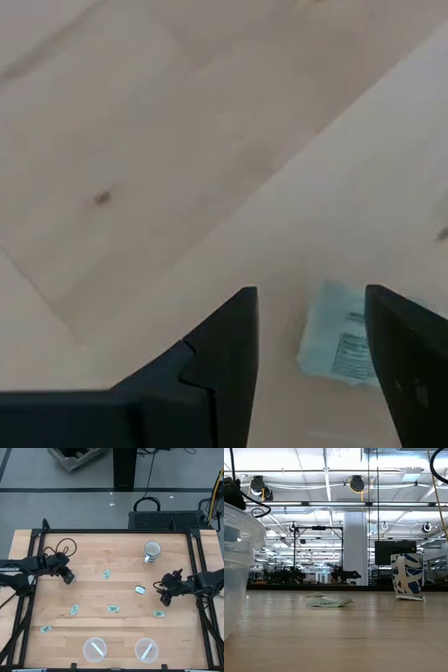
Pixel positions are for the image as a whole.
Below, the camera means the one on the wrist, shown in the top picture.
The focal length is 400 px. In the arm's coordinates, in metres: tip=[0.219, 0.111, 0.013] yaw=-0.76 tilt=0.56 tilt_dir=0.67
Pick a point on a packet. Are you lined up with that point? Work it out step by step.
Packet: at (341, 338)
Going straight down, the gripper lands at: (296, 301)
Error right in the image ≈ 0.012 m
Error up in the image ≈ -0.012 m
Image right, in the arm's axes = (cos(yaw), sin(yaw)) = (cos(-0.76), sin(-0.76)) = (0.725, -0.689)
Image up, in the arm's axes = (-sin(yaw), cos(yaw)) = (0.689, 0.725)
Move = error right · image right + error up · image up = 0.012 · (0.725, -0.689) + (-0.012) · (0.689, 0.725) = (0.000, -0.017) m
New position = tip + move = (0.219, 0.111) + (0.000, -0.017) = (0.219, 0.094) m
Length of the move = √(0.000² + (-0.017)²) = 0.017 m
Lined up (within 0.02 m)? 0.017 < 0.02, so yes
